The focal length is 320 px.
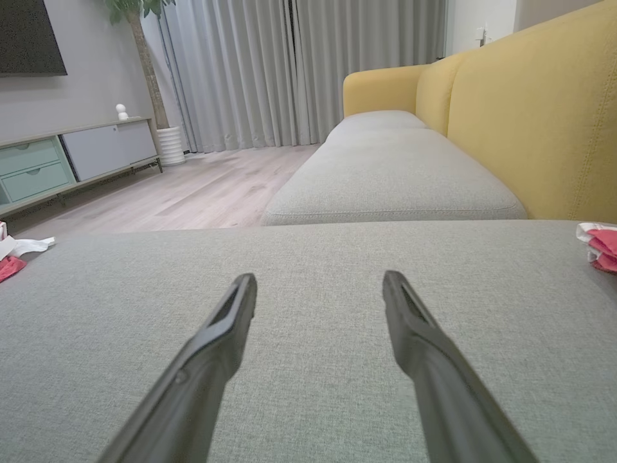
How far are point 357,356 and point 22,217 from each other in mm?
2836

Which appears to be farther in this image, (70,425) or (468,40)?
(468,40)

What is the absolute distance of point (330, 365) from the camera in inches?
8.93

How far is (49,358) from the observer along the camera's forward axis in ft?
0.88

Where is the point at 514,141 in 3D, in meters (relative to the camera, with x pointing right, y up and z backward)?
(0.485, 0.211, -0.745)

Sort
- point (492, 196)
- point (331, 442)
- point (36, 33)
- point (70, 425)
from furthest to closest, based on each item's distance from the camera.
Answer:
point (36, 33), point (492, 196), point (70, 425), point (331, 442)

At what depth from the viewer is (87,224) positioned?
6.205 ft

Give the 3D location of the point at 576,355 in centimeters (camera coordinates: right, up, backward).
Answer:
(19.4, -9.0, -21.3)

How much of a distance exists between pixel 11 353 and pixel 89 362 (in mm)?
92

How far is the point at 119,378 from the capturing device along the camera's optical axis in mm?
240

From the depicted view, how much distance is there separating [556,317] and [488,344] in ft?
0.24

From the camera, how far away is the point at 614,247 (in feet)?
0.87

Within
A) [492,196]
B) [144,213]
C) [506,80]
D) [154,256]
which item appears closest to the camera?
[154,256]

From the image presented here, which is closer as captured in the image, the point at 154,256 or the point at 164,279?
the point at 164,279

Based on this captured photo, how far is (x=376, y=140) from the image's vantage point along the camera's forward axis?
1195 mm

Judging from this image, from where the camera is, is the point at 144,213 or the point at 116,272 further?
the point at 144,213

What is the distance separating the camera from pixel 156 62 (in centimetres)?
361.3

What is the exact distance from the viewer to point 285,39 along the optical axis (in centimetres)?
347.0

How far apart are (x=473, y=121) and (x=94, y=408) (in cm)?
124.0

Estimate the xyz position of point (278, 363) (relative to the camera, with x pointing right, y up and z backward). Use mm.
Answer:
(-23, -100, -233)

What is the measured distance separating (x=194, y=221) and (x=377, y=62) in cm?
269.8

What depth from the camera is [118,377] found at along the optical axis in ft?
0.79

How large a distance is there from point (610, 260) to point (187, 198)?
2208 mm
